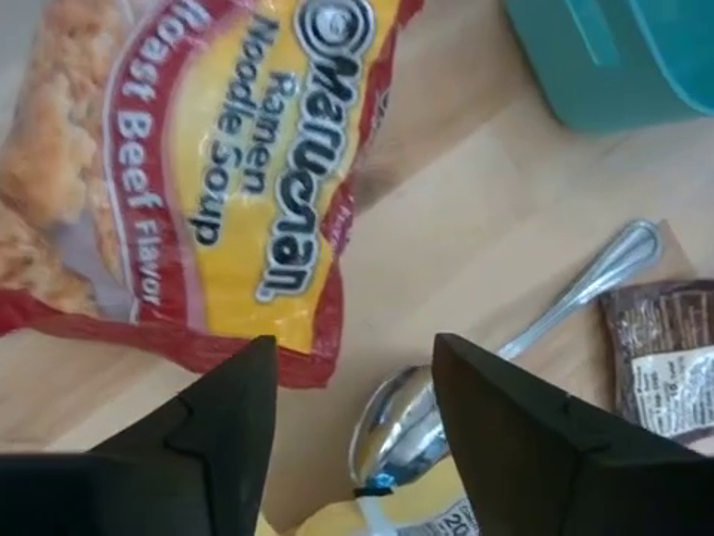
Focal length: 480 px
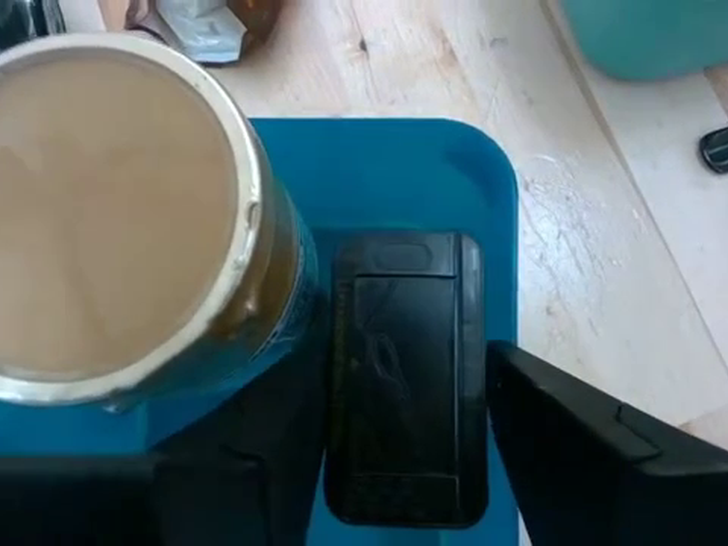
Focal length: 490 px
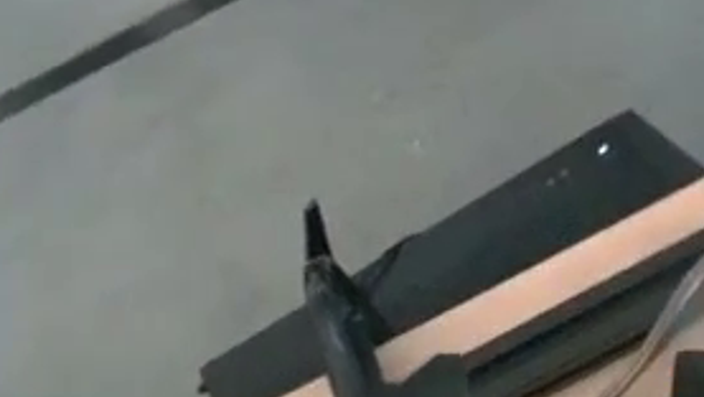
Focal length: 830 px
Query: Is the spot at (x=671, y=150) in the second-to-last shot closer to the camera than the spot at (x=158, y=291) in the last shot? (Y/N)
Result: Y
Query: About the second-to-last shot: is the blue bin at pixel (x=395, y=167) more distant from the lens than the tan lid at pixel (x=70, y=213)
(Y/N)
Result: Y
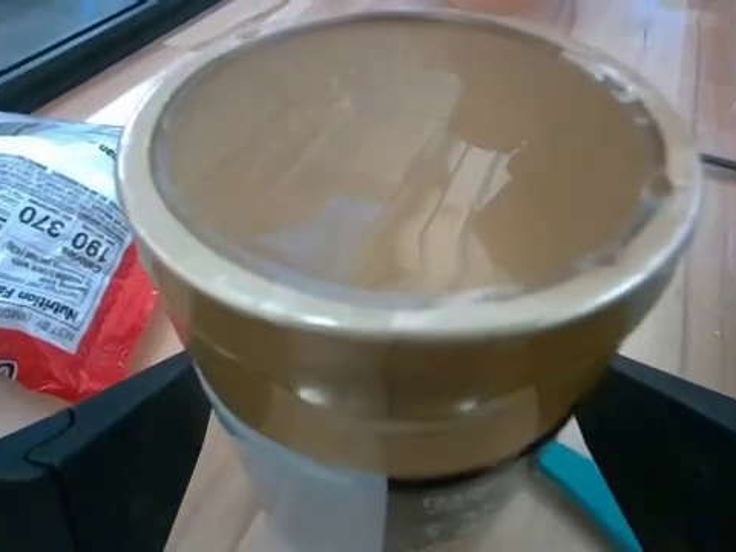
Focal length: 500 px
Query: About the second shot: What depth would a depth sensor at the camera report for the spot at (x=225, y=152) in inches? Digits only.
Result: 2.8
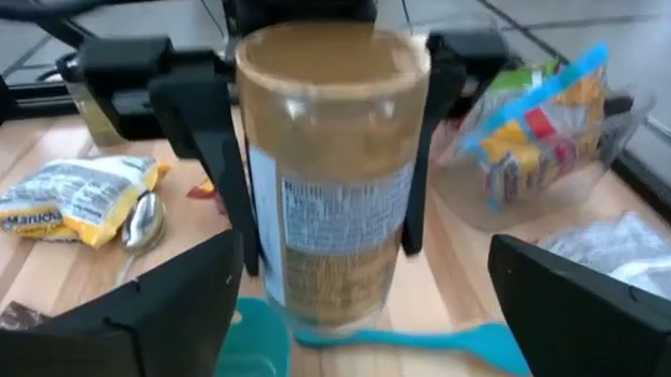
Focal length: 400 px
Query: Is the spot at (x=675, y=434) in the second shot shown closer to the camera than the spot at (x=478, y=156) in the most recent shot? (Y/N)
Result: Y
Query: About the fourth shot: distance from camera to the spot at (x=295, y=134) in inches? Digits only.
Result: 3.8
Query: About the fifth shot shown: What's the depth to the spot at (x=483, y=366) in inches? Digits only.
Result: 10.9
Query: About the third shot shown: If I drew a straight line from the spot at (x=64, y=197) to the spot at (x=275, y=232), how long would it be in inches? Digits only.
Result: 19.3
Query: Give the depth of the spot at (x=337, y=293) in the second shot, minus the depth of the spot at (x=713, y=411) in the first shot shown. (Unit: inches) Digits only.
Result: -5.7
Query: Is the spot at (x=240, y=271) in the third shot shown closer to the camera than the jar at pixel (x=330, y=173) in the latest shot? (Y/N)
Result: N
